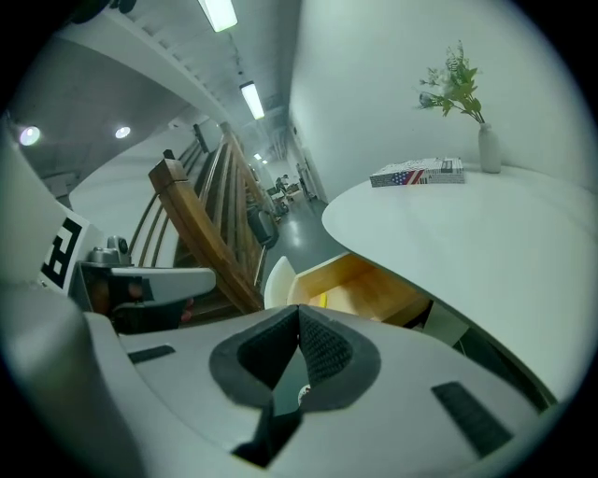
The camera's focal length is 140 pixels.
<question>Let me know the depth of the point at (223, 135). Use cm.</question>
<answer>191.1 centimetres.</answer>
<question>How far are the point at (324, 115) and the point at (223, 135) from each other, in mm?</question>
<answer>I'd say 1763 millimetres.</answer>
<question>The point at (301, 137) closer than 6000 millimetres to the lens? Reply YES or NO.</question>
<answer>YES</answer>
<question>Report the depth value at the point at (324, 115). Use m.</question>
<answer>Its depth is about 1.163 metres.</answer>
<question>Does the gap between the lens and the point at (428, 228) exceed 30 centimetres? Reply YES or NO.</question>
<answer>NO</answer>
